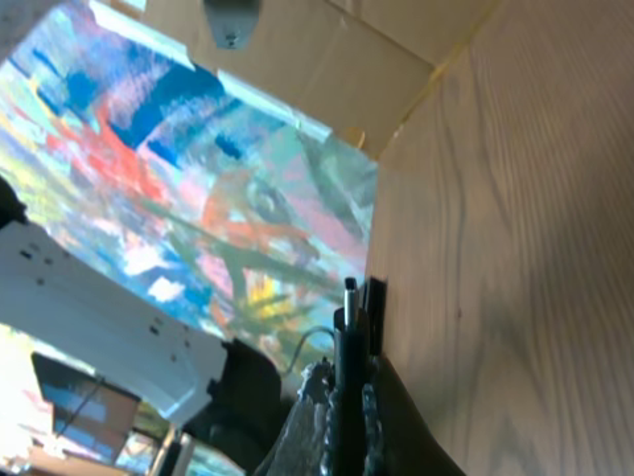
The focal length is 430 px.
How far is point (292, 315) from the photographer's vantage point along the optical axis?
4.276 ft

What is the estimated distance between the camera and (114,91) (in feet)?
2.88

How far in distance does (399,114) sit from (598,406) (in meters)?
0.63

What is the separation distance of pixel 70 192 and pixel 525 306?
1137 mm

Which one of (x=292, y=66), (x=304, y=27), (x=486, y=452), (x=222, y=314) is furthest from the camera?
(x=222, y=314)

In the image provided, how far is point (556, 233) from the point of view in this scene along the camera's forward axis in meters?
0.30

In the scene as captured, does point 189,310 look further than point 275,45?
Yes

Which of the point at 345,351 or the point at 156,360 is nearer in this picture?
the point at 345,351

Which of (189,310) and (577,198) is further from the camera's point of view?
(189,310)

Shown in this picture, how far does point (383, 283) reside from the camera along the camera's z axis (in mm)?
545

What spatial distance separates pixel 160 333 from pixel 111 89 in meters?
0.70

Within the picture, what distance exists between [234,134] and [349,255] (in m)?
0.40

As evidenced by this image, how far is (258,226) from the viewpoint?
105.9 cm

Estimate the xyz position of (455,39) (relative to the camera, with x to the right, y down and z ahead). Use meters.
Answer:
(0.217, -0.311, 0.656)

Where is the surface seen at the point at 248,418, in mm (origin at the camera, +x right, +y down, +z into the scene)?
(-56, 151, 363)

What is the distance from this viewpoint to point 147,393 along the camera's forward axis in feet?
1.12

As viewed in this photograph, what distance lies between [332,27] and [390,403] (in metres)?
0.72

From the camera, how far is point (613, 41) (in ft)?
1.07

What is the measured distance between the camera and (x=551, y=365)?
25.4cm

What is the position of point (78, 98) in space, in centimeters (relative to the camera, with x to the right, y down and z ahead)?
(-49.3, -28.9, 90.9)

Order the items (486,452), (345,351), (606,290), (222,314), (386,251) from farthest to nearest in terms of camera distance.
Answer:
1. (222,314)
2. (386,251)
3. (486,452)
4. (606,290)
5. (345,351)

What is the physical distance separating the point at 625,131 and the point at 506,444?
0.725ft

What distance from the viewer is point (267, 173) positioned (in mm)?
938
